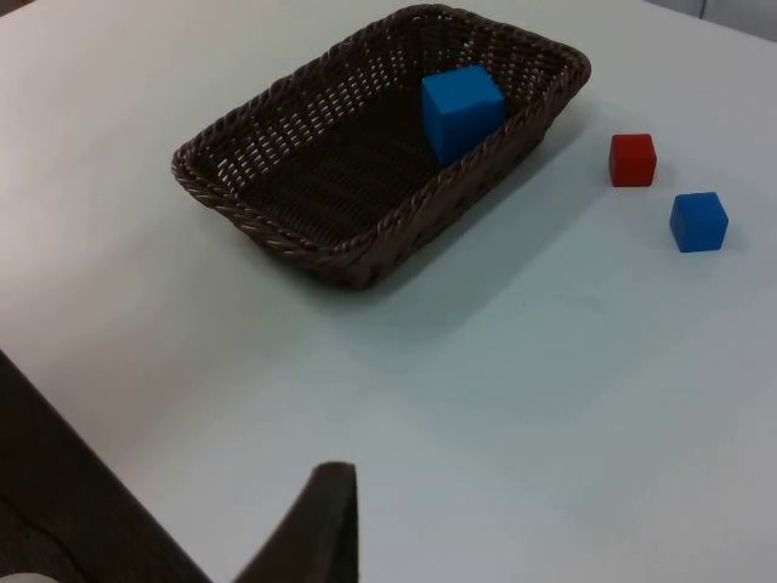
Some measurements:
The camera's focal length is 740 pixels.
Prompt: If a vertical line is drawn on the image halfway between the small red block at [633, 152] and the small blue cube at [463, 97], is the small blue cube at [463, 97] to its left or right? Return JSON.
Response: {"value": "left"}

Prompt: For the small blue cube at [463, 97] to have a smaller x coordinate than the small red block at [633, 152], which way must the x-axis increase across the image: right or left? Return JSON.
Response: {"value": "right"}

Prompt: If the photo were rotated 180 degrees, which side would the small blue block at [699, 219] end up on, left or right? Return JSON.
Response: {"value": "left"}

